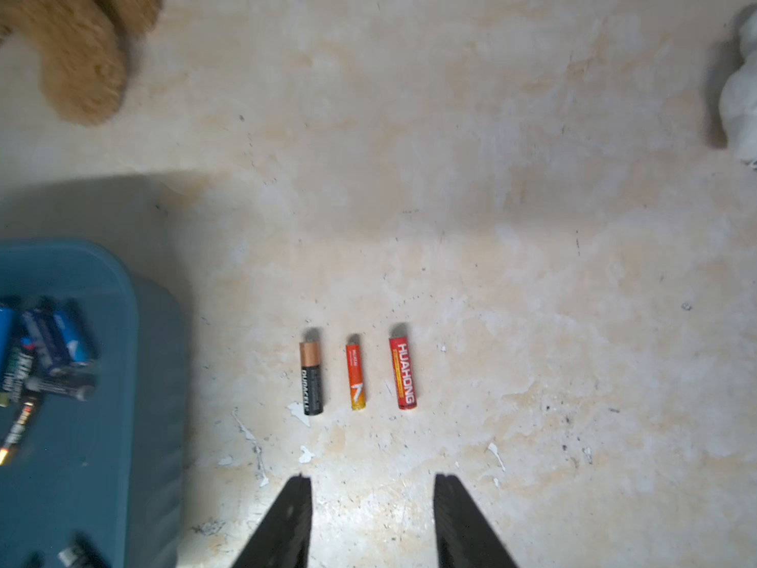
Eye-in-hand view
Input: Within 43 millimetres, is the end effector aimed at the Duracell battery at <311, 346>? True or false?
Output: False
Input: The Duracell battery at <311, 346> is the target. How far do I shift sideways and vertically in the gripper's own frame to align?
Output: You'd move 36 millimetres to the left and 45 millimetres down.
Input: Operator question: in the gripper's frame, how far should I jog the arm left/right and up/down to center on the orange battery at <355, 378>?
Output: The sideways and vertical offset from the gripper's axis to the orange battery at <355, 378> is 5 millimetres to the left and 64 millimetres down.
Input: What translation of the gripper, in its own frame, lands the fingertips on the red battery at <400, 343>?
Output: The fingertips will meet the red battery at <400, 343> after a gripper-frame move of 25 millimetres to the right, 42 millimetres down and 138 millimetres forward.
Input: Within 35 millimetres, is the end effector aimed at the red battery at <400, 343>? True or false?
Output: False
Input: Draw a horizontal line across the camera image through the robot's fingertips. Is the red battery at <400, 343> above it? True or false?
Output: True.
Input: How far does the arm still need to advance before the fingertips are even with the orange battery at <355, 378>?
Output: 131 millimetres from the fingertips.
